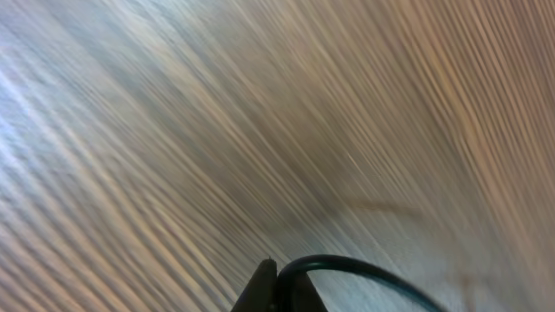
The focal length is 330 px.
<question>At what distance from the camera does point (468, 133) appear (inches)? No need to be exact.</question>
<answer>6 inches</answer>
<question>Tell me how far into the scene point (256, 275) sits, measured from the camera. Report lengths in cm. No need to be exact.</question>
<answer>8 centimetres</answer>
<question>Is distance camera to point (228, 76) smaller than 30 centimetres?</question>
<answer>yep</answer>
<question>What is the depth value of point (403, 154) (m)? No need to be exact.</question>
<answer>0.15 metres</answer>
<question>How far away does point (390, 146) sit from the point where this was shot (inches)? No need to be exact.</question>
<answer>6 inches</answer>
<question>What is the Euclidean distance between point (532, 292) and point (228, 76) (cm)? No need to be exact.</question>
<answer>20 centimetres</answer>
